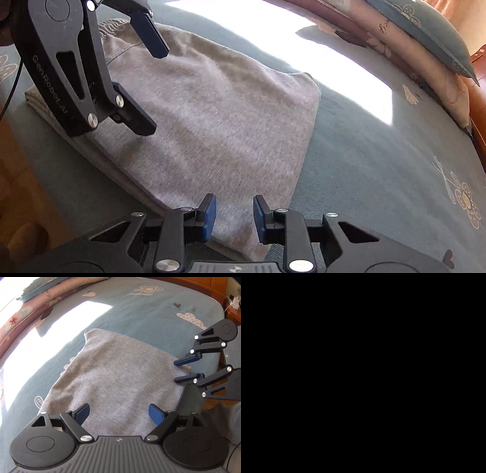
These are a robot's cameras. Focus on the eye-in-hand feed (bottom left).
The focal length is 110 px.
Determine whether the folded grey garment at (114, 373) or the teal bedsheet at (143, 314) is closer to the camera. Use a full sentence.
Weighing the folded grey garment at (114, 373) against the teal bedsheet at (143, 314) for camera distance, the nearer is the folded grey garment.
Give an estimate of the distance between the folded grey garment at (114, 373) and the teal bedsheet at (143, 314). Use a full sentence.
The Euclidean distance from the folded grey garment at (114, 373) to the teal bedsheet at (143, 314) measures 25.9 cm.
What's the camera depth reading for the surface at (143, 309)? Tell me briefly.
The surface at (143, 309) sits 35.4 cm from the camera.
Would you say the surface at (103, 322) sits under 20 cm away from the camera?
no
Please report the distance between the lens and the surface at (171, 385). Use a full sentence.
The estimated depth of the surface at (171, 385) from the camera is 19.3 cm.
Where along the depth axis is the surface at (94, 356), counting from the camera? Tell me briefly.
The depth of the surface at (94, 356) is 24.2 cm.
